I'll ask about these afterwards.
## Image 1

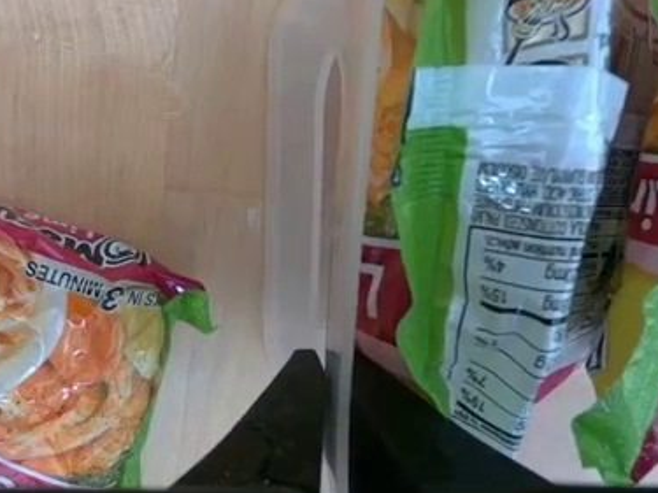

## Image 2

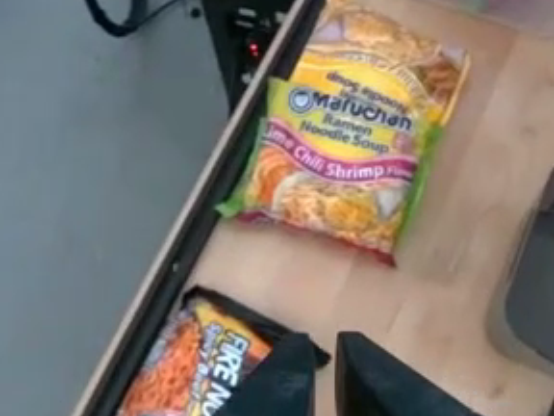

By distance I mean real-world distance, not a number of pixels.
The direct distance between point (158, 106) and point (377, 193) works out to 1108 mm.
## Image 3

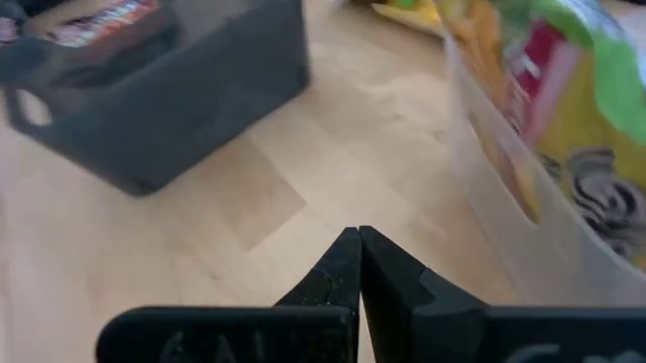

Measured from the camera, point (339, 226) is 196 mm away.
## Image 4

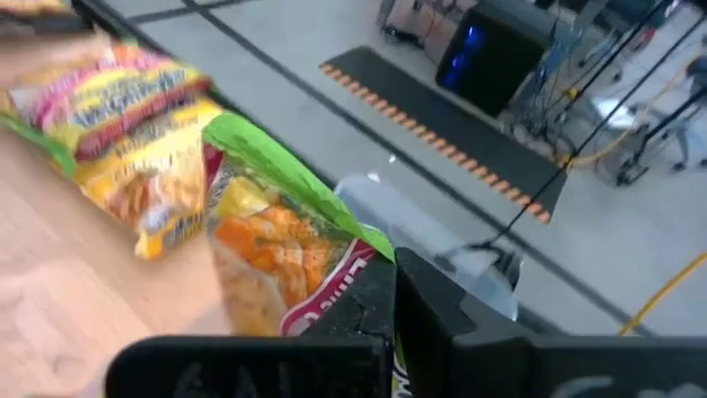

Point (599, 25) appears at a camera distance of 2827 mm.
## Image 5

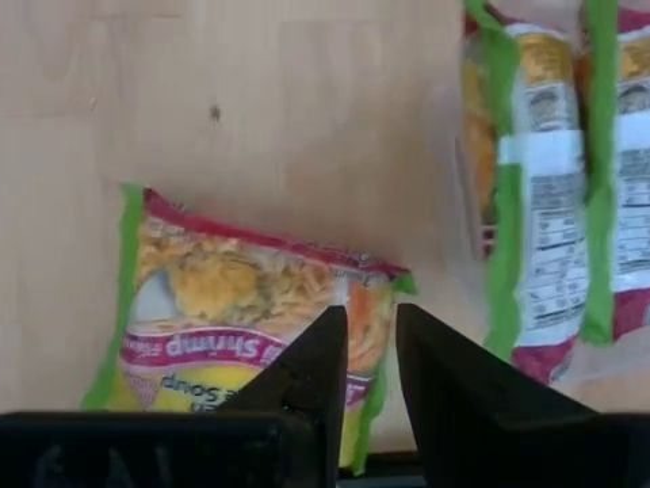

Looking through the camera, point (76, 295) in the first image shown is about 118 mm away.
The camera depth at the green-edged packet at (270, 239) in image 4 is 110 mm.
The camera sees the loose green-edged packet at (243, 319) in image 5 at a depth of 200 mm.
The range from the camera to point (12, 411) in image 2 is 1281 mm.
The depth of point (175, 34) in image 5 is 209 mm.
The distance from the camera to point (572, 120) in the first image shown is 79 mm.
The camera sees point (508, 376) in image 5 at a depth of 68 mm.
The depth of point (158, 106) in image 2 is 1488 mm.
